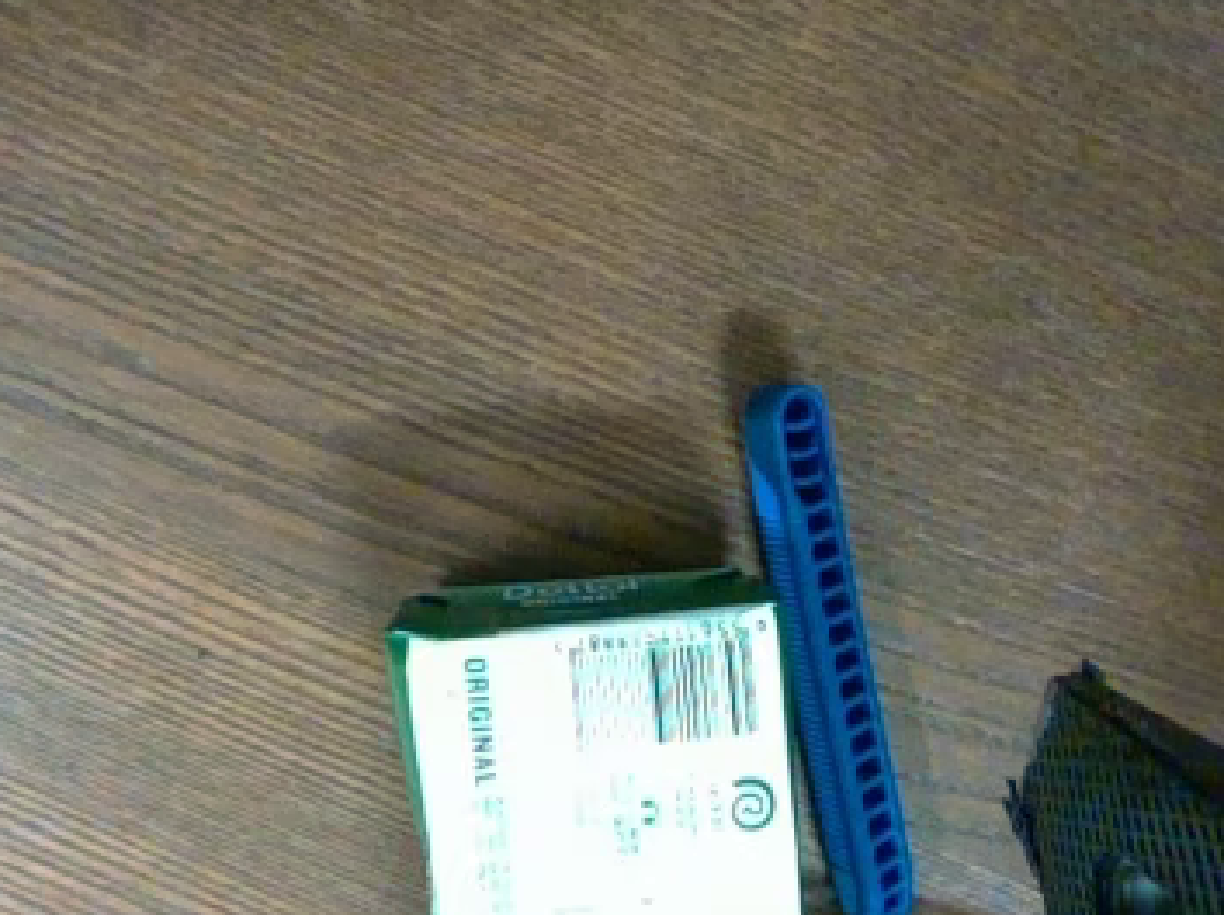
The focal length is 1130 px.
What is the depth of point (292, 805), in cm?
18.4
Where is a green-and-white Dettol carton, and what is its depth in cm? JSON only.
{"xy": [594, 722], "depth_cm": 15.5}
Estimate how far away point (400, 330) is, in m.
0.183
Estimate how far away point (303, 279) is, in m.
0.183
